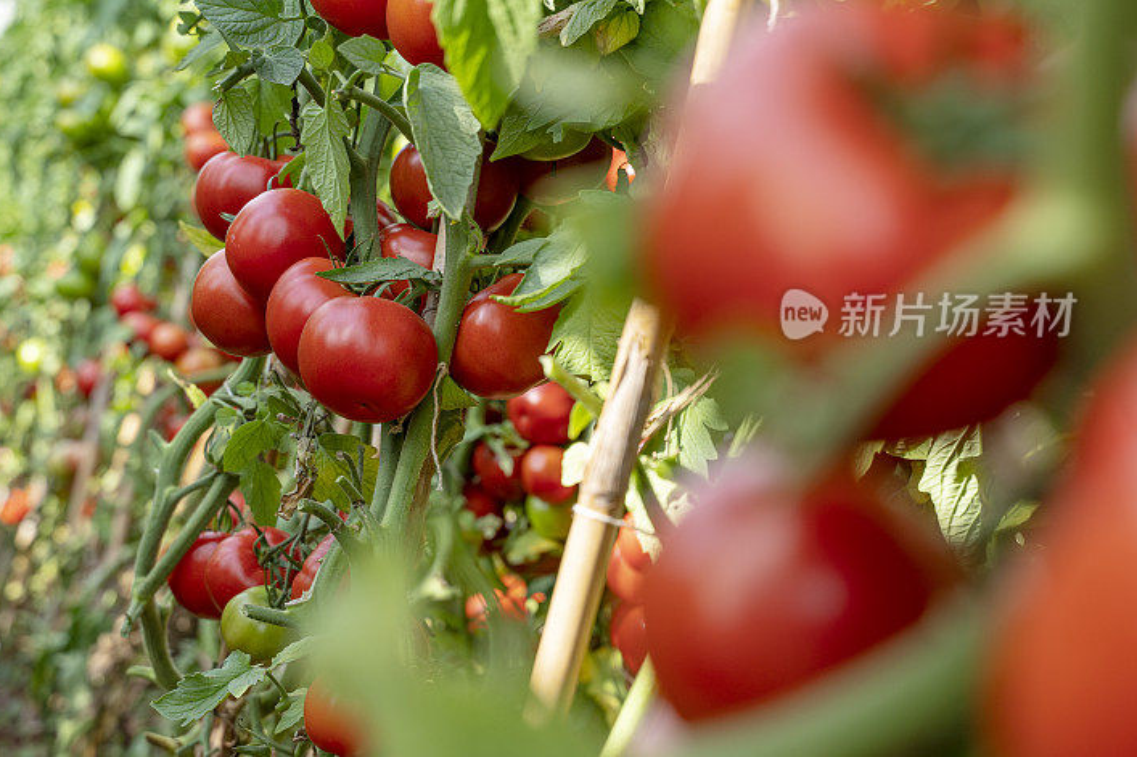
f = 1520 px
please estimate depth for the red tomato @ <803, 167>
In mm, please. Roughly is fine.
310 millimetres
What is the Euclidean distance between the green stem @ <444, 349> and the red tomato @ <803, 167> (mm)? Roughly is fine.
478 millimetres
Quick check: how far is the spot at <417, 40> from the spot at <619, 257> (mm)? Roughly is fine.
425 millimetres
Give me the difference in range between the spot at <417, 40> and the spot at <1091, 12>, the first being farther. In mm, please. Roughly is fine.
456 millimetres
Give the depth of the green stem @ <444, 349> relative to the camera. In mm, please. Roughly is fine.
777 millimetres
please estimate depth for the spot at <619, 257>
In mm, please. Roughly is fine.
335 millimetres
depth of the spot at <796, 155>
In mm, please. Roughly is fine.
311 millimetres
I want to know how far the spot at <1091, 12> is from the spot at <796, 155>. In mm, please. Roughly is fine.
62 millimetres
